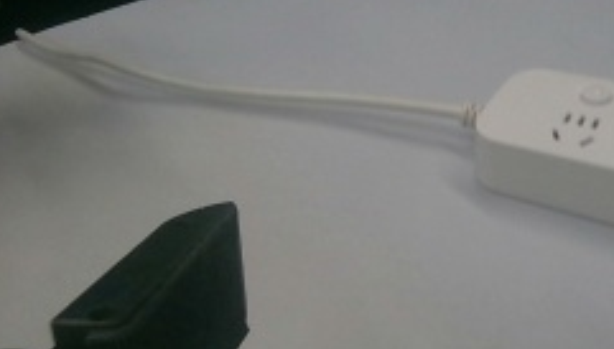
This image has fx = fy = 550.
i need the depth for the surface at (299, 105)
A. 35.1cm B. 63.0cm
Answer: A
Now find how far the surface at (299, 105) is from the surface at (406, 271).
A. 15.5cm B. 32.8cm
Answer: A
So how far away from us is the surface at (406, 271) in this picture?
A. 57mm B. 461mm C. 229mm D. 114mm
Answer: C
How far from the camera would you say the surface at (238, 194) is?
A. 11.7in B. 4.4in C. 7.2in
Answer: A
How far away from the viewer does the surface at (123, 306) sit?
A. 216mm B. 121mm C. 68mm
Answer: C
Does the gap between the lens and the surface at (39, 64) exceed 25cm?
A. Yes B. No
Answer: A
